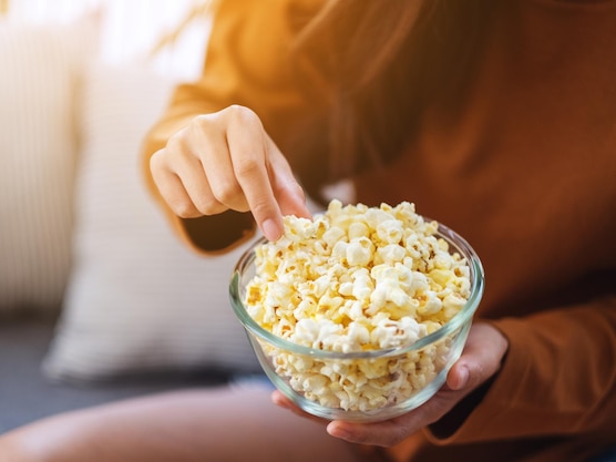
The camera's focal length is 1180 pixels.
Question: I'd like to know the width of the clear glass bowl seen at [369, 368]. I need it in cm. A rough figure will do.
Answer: 14 cm

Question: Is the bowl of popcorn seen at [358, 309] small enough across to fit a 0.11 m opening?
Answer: no

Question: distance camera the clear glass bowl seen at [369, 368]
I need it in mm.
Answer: 778 mm

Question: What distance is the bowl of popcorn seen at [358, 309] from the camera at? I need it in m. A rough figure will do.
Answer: 0.78 m

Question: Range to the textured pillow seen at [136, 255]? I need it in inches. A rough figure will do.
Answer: 52 in

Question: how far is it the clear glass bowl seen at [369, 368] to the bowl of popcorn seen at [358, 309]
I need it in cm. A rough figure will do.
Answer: 4 cm

